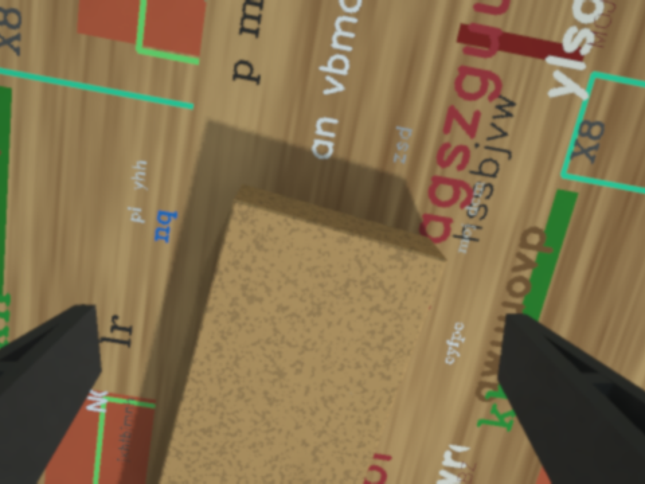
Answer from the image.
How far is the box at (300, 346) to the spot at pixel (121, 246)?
0.081 m.
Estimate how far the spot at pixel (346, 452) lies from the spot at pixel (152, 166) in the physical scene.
0.129 m.
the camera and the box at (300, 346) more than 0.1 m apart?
Yes.
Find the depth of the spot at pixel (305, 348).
0.205 m.
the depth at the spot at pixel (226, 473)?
0.218 m.
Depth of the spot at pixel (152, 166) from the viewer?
0.216 m.
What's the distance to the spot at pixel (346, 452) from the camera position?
0.218 m.
